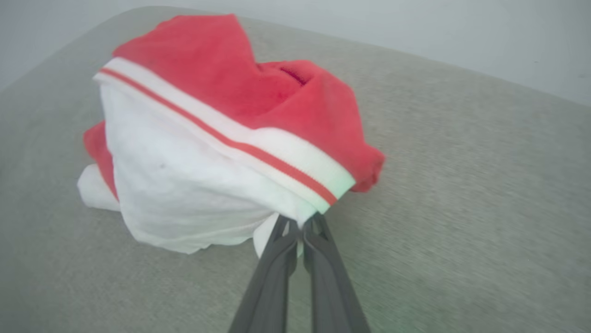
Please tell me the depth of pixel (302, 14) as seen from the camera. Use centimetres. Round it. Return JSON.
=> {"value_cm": 46}
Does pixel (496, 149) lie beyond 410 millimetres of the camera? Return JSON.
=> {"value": false}
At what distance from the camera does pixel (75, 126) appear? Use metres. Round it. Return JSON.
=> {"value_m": 0.27}
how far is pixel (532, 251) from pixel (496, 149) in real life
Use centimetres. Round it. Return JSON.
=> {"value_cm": 9}
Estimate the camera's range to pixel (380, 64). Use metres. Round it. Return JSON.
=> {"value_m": 0.28}
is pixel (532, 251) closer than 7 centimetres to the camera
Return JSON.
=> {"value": false}
